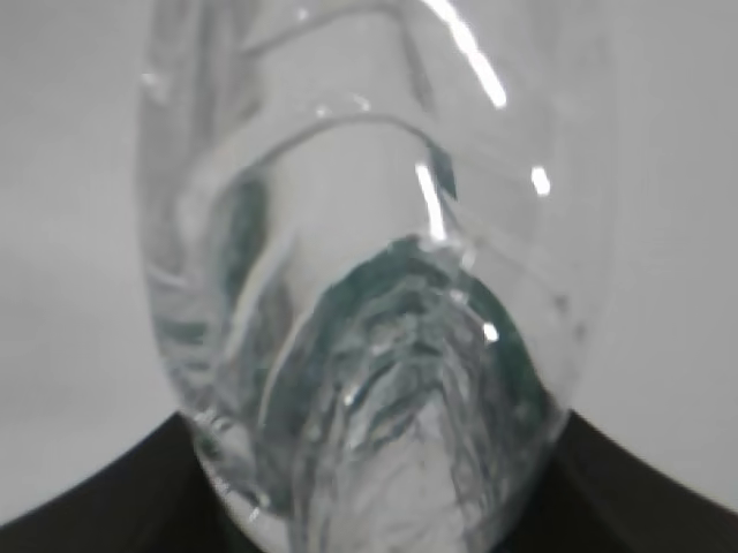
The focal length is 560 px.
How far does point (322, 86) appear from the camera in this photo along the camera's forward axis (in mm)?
368

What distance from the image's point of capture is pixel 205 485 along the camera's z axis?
0.267ft

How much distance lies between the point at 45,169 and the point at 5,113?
37 millimetres

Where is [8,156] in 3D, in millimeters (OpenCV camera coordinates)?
(-197, -54, 310)

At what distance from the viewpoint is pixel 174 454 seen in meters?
0.080

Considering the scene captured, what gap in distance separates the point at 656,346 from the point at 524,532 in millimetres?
286

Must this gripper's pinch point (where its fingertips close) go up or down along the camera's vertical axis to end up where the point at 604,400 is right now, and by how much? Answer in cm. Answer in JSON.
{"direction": "down", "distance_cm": 6.3}

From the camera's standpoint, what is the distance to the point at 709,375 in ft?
1.086

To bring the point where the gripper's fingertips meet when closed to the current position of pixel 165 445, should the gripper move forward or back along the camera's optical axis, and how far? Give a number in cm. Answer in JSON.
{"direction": "back", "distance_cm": 3.8}

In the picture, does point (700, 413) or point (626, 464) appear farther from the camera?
point (700, 413)

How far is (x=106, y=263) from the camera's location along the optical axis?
36.9 centimetres

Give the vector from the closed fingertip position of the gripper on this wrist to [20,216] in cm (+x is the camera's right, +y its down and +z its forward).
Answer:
(-19.6, -4.8, 19.8)

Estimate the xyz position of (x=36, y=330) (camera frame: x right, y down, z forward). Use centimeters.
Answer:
(-19.5, 4.3, 33.2)

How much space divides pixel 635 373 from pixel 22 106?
0.384 metres

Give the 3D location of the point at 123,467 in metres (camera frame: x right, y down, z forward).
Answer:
(-0.033, 0.028, 0.077)

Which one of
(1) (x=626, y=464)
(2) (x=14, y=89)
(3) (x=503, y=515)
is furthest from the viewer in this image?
(2) (x=14, y=89)

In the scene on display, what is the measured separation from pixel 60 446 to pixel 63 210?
147 millimetres

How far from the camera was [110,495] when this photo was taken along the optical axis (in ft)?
0.231

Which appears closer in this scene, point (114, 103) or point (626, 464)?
point (626, 464)

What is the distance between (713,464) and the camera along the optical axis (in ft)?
1.062

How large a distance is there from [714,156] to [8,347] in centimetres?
41.3

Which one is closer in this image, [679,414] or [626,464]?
[626,464]

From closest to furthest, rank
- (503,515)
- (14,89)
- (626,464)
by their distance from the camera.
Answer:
(626,464) → (503,515) → (14,89)

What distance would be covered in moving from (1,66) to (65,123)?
0.045 m

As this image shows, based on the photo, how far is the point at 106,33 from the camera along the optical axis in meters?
0.355

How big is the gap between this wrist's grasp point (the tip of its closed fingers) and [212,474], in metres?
0.043

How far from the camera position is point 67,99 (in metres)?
0.338
